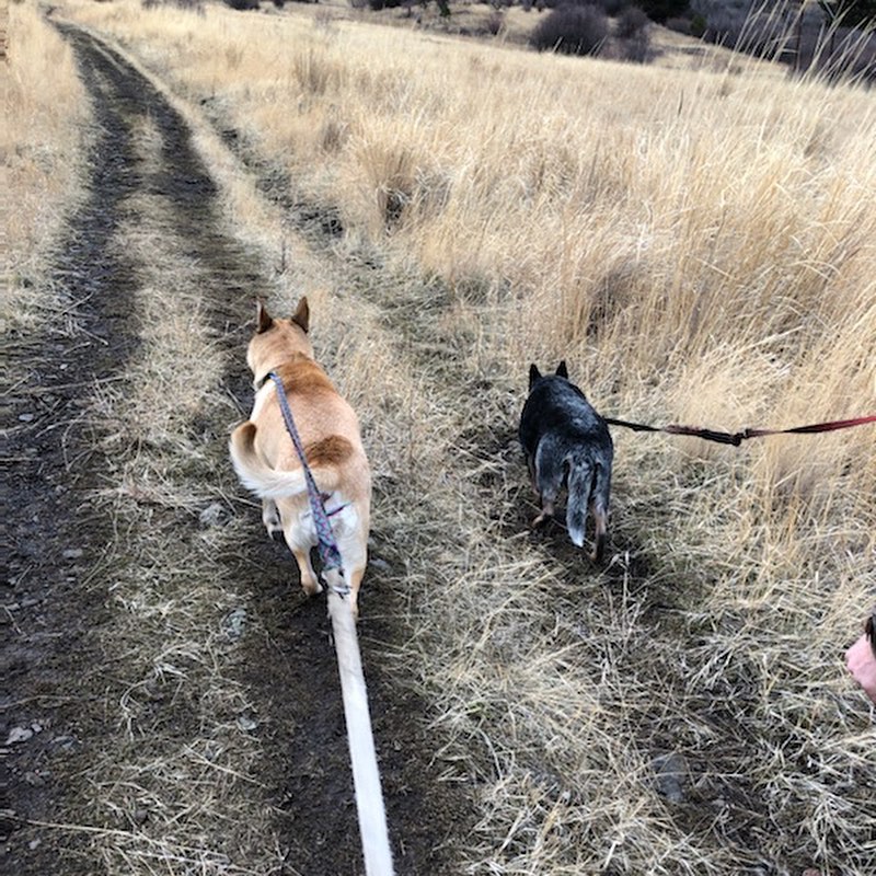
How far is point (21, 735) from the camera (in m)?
2.12
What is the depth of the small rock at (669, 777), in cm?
219.3
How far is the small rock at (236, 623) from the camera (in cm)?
261.3
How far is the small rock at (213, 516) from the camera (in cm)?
318.4
